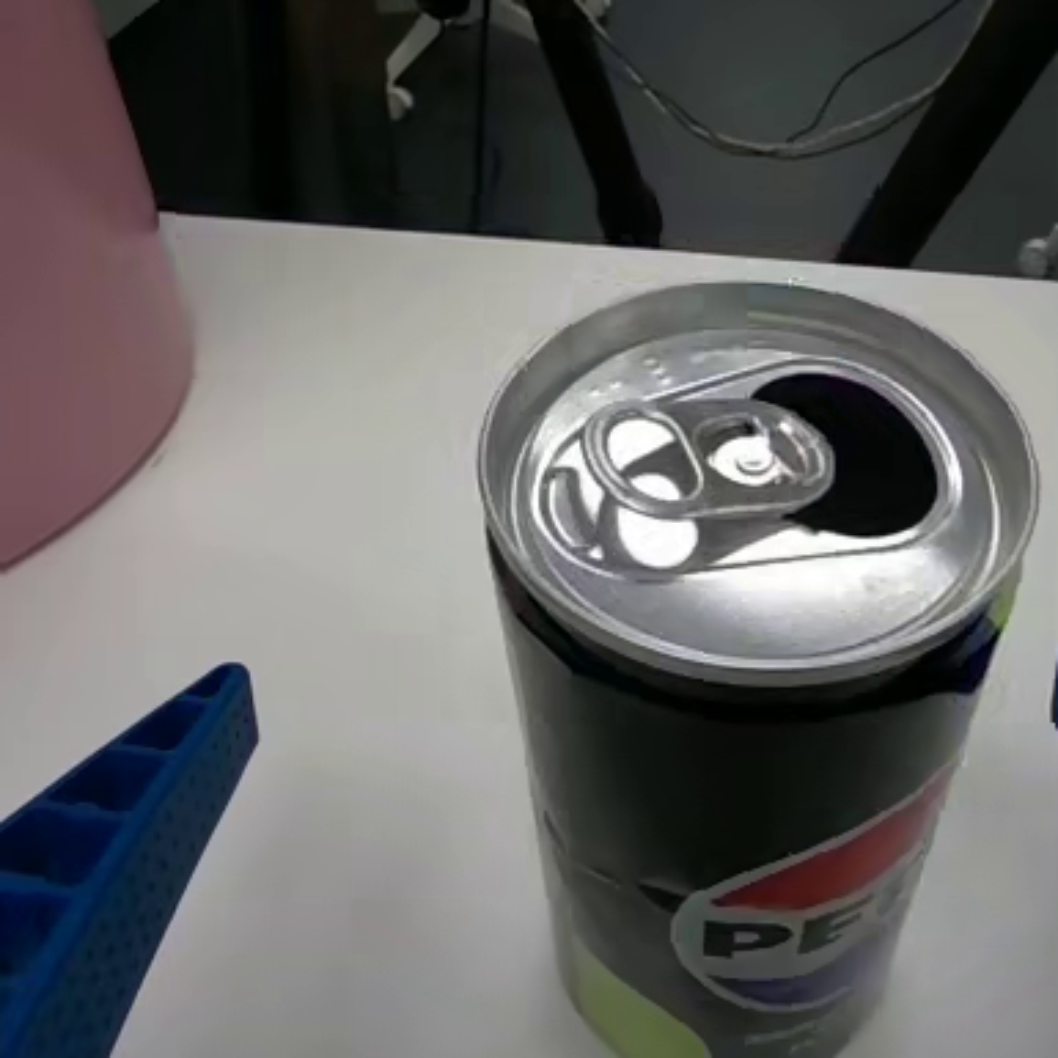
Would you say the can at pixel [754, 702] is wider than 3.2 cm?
yes
